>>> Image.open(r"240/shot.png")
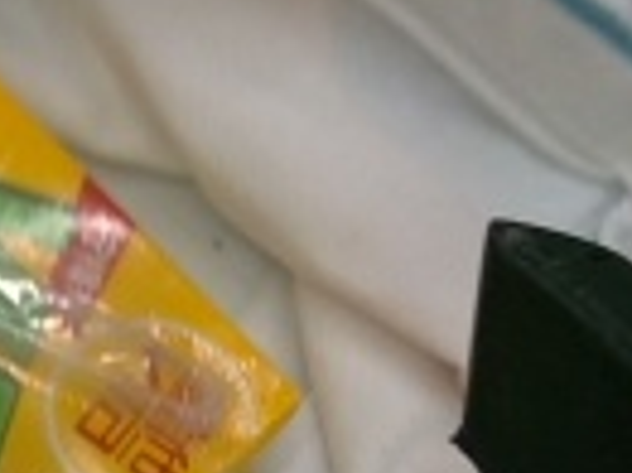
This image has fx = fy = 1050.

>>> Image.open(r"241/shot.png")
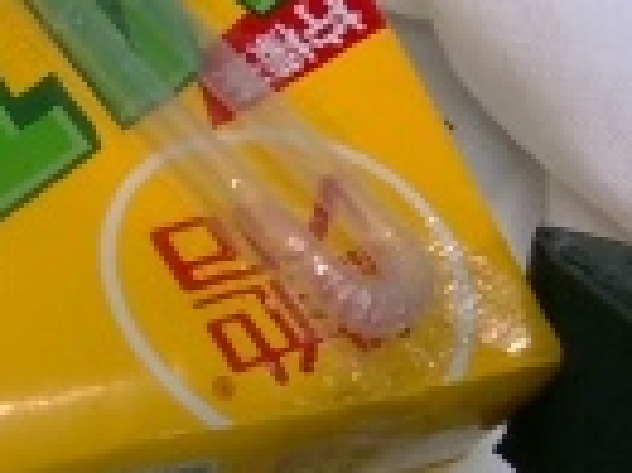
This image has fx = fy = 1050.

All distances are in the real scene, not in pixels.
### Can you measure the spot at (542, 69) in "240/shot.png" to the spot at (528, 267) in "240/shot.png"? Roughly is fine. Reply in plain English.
Estimated: 13 cm.

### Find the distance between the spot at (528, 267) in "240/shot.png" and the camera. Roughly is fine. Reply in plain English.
The camera is 9 cm from the spot at (528, 267) in "240/shot.png".

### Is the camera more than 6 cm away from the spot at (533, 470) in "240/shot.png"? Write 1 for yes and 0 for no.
1

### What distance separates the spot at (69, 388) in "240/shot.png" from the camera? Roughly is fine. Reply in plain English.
About 16 cm from the camera.

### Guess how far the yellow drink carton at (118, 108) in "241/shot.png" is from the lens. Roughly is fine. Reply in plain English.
9 cm from the camera.

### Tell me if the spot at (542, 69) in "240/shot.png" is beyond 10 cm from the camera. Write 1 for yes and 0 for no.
1

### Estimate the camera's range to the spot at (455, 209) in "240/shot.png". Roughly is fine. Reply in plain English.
Depth: 22 cm.

